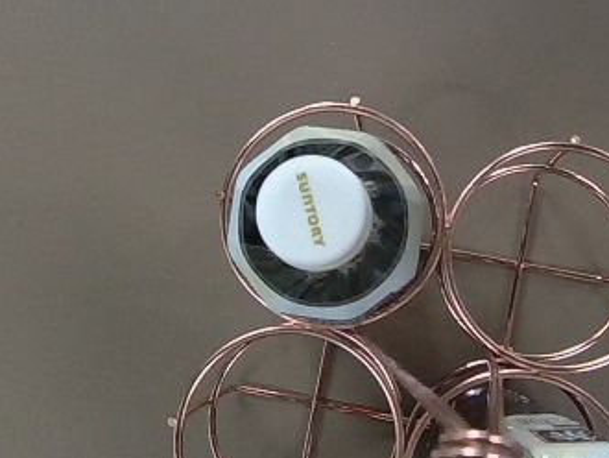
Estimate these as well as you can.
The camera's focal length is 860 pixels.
Input: For this image, is the camera closer to point (340, 154) or not, when compared with point (229, 320)? (yes/no)
Output: Yes.
Input: What's the depth to point (410, 327) (cm)?
Output: 43.2 cm.
Input: Estimate the true distance between point (410, 327) and point (274, 279). In cm, please.
Output: 18.7 cm.
Input: If you measured from the camera, how much farther would point (294, 76) be than point (274, 279) (cm)?
Output: 19.1 cm.
Input: Give me the depth of point (205, 333). In cm, please.
Output: 44.5 cm.
Input: How much distance separates the camera from point (202, 300) (cm)?
Output: 44.7 cm.
